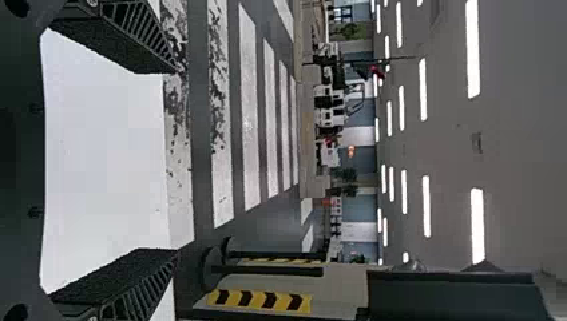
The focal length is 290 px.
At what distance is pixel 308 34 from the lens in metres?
7.331

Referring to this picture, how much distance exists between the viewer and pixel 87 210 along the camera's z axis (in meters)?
0.386

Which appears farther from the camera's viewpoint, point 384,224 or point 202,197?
point 384,224

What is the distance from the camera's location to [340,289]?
2.274 metres

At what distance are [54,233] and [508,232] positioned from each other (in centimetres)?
367.9

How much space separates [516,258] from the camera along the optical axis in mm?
2799

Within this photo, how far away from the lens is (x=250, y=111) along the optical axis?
336.3 centimetres

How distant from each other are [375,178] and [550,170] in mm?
10384

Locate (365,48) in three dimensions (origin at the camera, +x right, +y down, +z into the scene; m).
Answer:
(3.319, -4.723, 12.372)

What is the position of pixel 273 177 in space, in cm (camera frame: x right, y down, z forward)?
(-21.4, 26.4, 427.9)

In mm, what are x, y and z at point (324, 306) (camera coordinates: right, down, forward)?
(258, 1055, 2062)

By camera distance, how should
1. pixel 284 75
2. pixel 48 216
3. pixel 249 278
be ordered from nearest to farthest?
pixel 48 216 < pixel 249 278 < pixel 284 75

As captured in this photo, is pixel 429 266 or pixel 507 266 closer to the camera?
pixel 507 266

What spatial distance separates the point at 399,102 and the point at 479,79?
16.804 ft

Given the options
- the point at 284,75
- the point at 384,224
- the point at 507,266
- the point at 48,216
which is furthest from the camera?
the point at 384,224

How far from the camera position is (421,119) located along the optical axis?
6138 millimetres

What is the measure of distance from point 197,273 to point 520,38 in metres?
3.489

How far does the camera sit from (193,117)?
83.36 inches

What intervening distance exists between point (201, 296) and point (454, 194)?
395.9 cm

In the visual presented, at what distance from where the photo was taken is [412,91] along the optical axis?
6.980 metres

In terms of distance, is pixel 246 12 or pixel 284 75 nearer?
pixel 246 12

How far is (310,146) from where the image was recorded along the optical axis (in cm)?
733.5

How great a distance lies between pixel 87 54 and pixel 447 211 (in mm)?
5295
